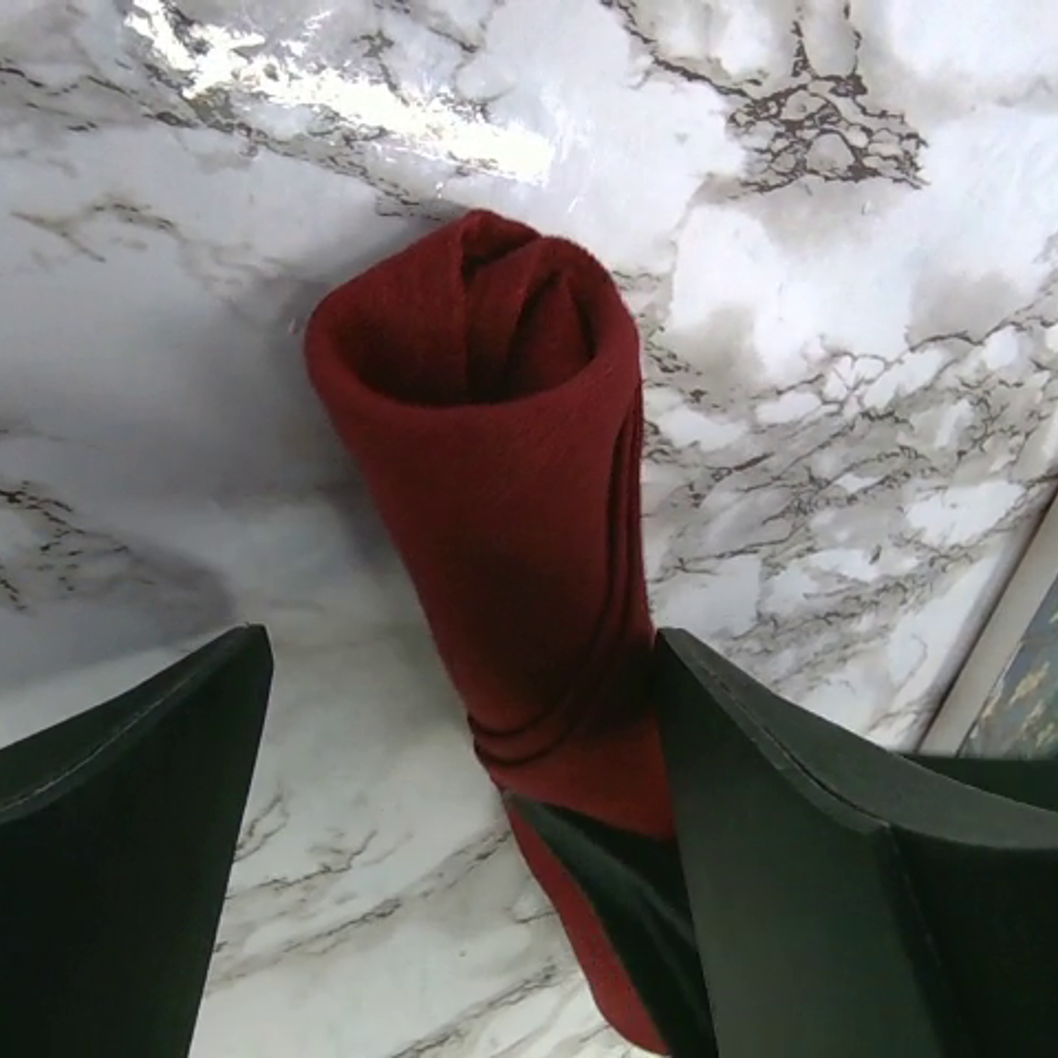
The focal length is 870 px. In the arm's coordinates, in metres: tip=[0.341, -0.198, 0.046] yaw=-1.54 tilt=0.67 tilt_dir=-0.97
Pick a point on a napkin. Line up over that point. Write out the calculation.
Napkin: pixel (512, 508)
Spot straight below the gripper: (458, 648)
Offset right in the image: about 0.006 m
Offset up in the image: about 0.029 m
Image right, in the arm's axes = (cos(yaw), sin(yaw)) = (cos(-1.54), sin(-1.54)) = (0.031, -1.000)
Image up, in the arm's axes = (-sin(yaw), cos(yaw)) = (1.000, 0.031)
Move = offset right * image right + offset up * image up = 0.006 * (0.031, -1.000) + 0.029 * (1.000, 0.031) = (0.029, -0.005) m
Target = tip + move = (0.341, -0.198) + (0.029, -0.005) = (0.370, -0.203) m
Distance to move = sqrt(0.029^2 + (-0.005)^2) = 0.029 m
Lined up before moving (within 0.02 m)? 0.029 >= 0.02, so no
